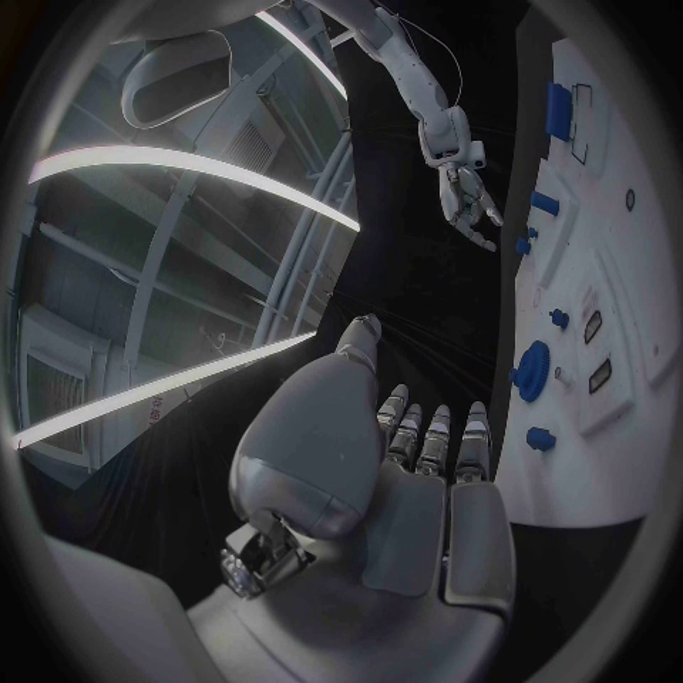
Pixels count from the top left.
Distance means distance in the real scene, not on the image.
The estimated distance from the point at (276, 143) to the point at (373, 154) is 5 ft.
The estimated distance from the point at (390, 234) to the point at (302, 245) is 4 ft.
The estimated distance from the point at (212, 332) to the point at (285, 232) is 4 ft.
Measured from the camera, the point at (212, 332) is 7 ft away.
